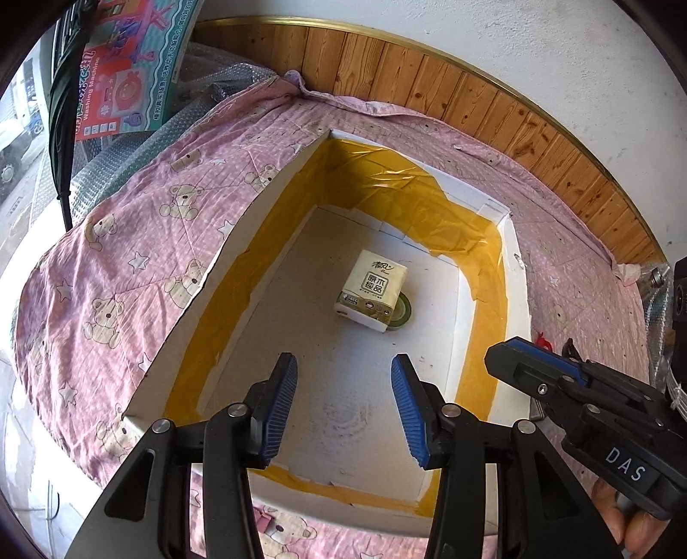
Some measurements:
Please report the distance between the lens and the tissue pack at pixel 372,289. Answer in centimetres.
Depth: 25.6 cm.
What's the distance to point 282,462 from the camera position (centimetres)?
I'd estimate 19.2 cm.
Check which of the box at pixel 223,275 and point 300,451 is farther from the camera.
Point 300,451 is further.
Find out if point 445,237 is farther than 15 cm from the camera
yep
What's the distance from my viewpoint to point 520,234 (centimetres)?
That's 44.0 cm.
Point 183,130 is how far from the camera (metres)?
0.376 m from the camera.
